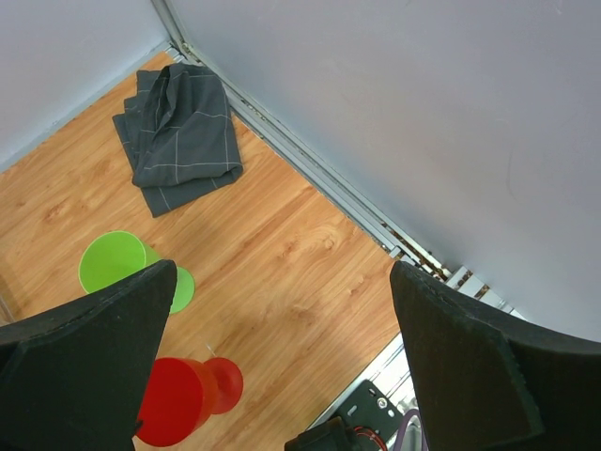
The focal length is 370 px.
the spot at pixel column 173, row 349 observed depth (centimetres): 55
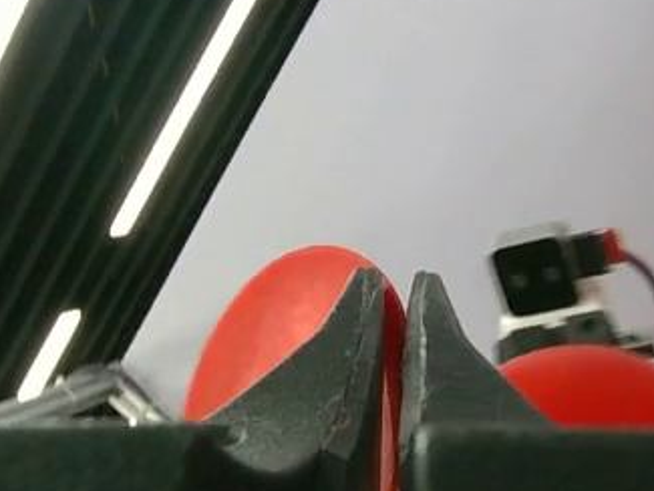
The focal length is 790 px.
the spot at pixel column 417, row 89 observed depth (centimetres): 85
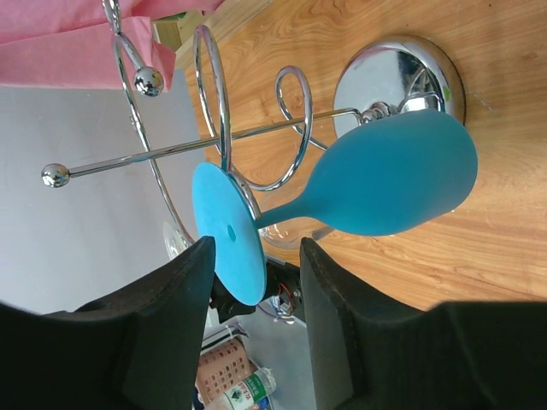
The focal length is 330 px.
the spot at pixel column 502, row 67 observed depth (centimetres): 25
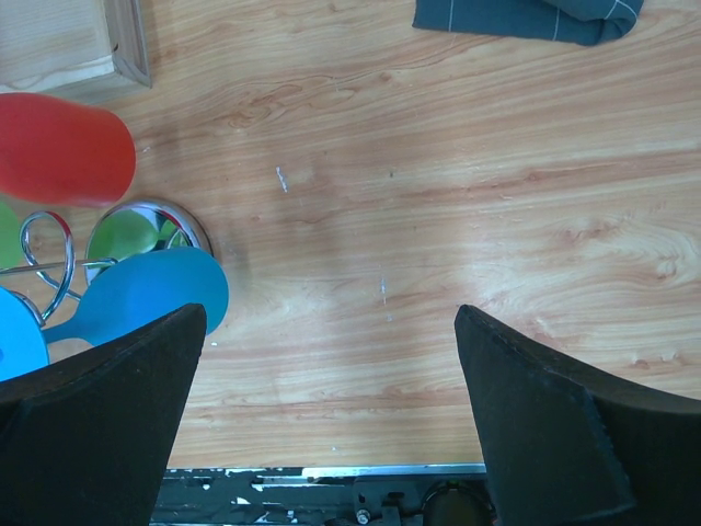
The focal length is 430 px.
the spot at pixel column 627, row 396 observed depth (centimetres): 7
